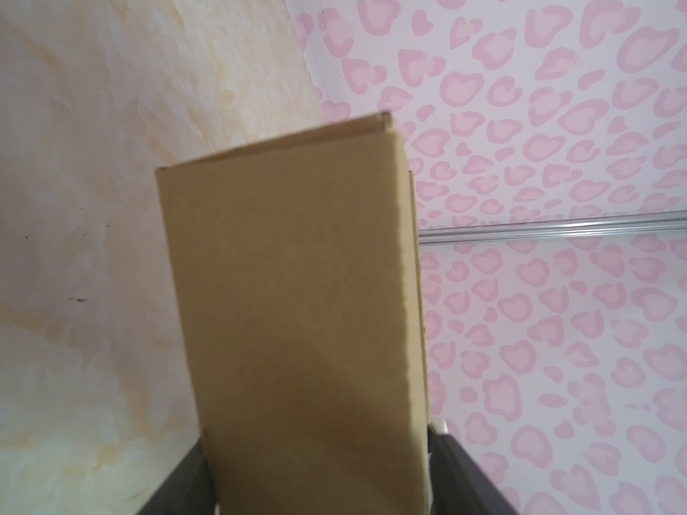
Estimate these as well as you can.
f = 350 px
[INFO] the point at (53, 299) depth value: 18.4 cm
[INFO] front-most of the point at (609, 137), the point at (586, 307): The point at (609, 137)
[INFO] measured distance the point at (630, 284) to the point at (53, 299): 102.1 cm
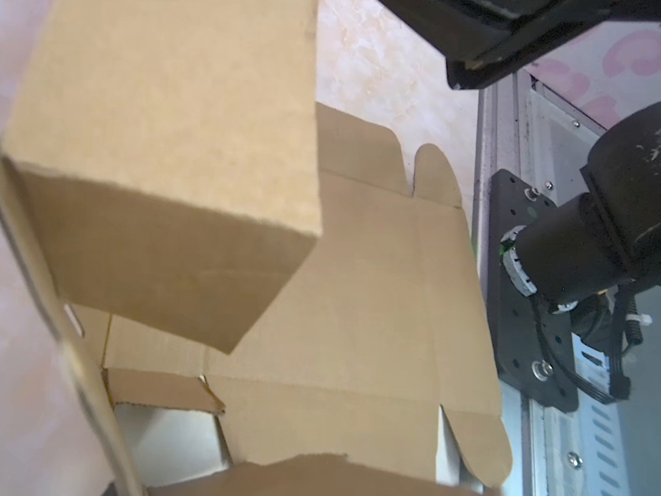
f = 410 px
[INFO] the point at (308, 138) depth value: 7.6 cm
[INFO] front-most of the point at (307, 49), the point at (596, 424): The point at (307, 49)
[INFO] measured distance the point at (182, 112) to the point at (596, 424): 36.9 cm
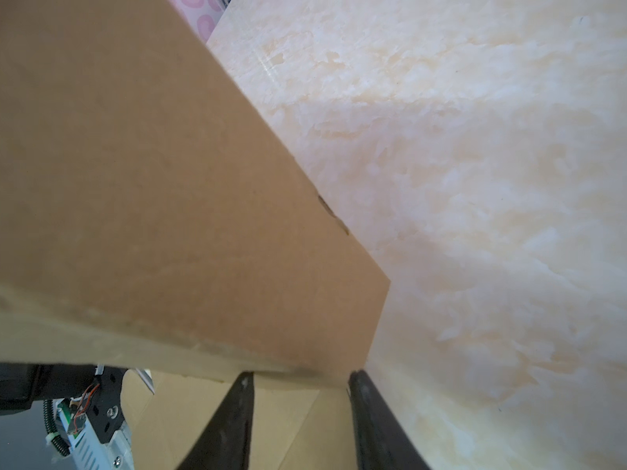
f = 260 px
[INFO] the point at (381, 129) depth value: 30.7 cm
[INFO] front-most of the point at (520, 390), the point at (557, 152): The point at (520, 390)
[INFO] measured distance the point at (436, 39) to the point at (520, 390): 34.3 cm
